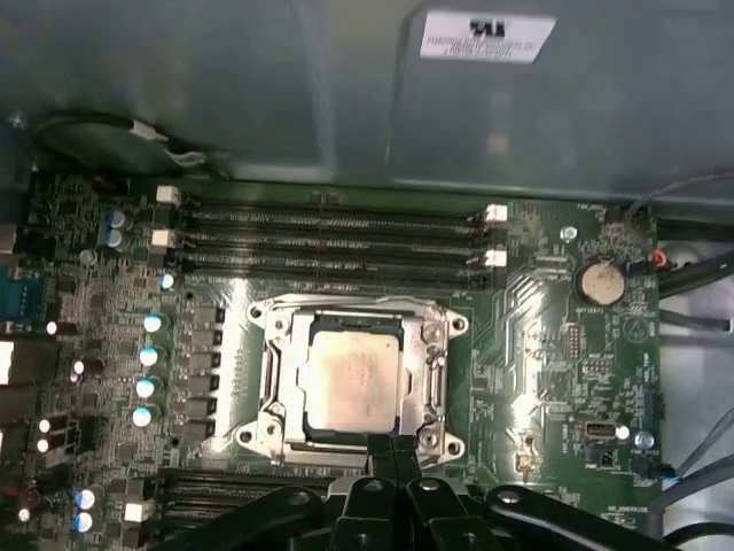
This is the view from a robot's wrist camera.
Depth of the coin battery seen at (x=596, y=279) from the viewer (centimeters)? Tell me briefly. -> 21.0 cm, roughly.
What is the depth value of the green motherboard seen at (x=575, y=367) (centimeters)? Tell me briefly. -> About 21.1 cm.
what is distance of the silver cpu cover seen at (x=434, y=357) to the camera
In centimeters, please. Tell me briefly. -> Looks like 20.4 cm.
